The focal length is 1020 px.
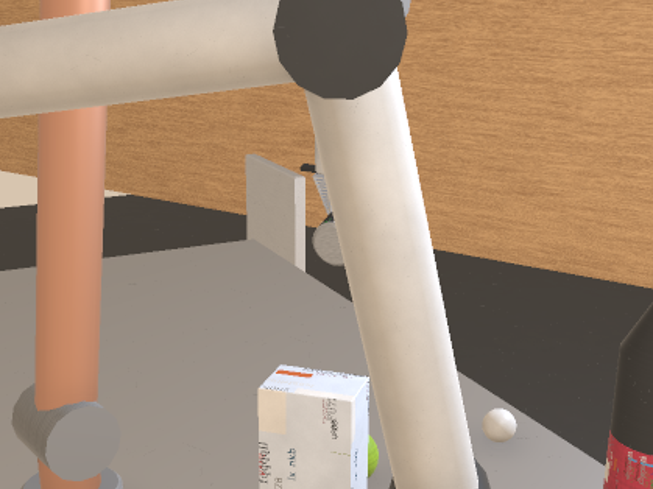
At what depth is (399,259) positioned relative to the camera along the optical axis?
0.699m

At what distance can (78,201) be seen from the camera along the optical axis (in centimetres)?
92.7

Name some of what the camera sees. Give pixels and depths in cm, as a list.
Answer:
- ball (499, 425): 117.2 cm

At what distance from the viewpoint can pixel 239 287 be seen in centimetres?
173.8

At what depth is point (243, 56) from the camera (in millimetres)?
675

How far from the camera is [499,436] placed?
1175 mm

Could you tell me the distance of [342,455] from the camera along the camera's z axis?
0.943m

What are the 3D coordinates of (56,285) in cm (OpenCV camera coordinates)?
(-25.0, 3.9, 94.1)

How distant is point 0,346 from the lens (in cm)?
147.3

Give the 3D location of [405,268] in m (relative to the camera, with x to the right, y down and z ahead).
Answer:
(0.055, 0.017, 0.701)

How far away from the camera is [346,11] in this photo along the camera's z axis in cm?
64.0
